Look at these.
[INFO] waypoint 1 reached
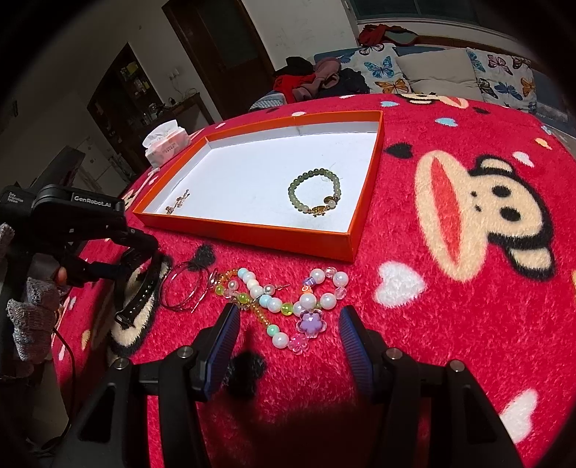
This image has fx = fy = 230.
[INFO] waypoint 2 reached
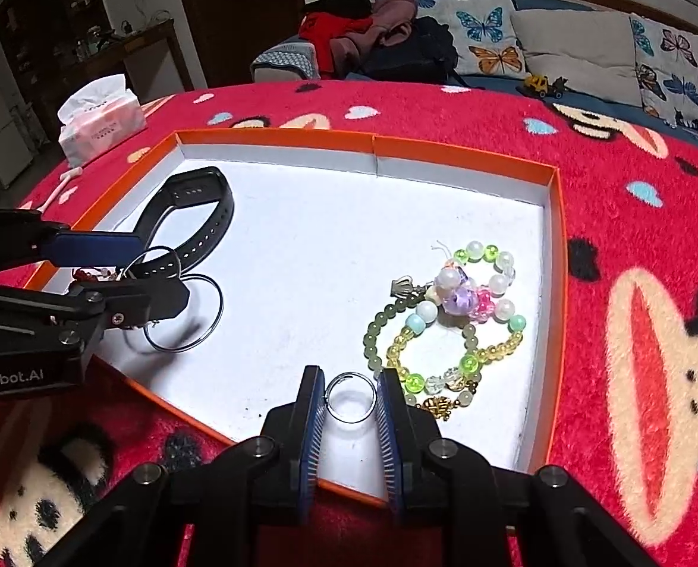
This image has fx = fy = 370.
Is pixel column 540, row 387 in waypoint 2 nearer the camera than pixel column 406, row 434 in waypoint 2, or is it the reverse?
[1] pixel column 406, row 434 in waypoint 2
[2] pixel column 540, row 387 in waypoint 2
1
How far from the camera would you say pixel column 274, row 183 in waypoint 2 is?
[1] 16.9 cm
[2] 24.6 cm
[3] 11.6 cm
2
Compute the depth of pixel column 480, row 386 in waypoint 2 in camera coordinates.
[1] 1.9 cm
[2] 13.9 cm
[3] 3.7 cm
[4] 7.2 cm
2
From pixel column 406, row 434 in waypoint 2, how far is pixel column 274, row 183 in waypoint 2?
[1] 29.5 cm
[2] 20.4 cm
2
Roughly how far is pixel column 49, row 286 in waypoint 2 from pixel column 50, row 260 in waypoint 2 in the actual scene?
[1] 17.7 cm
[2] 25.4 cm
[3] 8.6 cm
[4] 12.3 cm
3
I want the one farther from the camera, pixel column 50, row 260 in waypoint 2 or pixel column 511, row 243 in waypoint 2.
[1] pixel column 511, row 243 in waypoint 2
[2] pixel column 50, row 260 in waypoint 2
1
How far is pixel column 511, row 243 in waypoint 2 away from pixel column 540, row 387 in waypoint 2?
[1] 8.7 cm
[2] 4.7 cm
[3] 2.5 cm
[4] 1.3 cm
1
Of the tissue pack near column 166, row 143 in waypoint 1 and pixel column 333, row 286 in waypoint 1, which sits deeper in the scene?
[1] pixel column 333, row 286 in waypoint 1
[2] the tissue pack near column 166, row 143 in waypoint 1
2
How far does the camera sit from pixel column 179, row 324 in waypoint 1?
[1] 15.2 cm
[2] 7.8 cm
1
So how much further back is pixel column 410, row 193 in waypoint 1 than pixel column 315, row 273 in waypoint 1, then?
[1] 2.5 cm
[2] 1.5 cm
1
